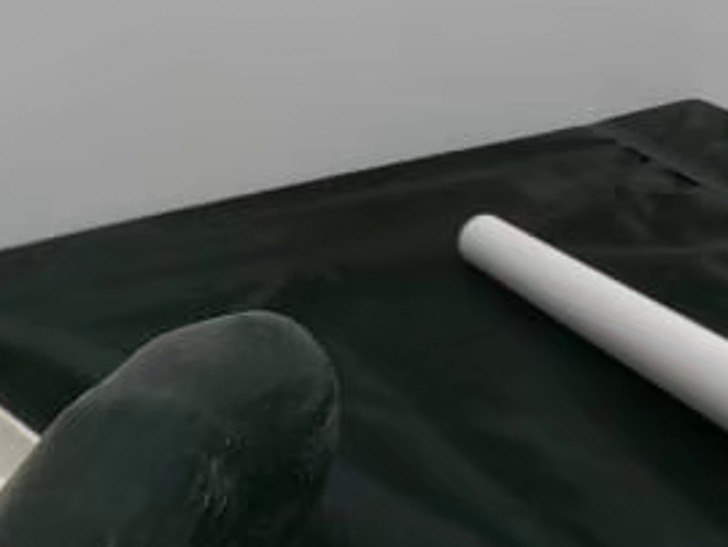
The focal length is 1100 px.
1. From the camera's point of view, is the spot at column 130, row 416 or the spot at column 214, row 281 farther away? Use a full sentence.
Looking at the spot at column 214, row 281 and the spot at column 130, row 416, the one further back is the spot at column 214, row 281.
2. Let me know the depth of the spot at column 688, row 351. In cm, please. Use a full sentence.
The distance between the lens and the spot at column 688, row 351 is 42.1 cm.
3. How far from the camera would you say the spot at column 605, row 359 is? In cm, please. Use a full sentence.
Seen from the camera, the spot at column 605, row 359 lies at a depth of 47.2 cm.
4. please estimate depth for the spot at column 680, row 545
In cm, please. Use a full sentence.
The estimated depth of the spot at column 680, row 545 from the camera is 36.5 cm.
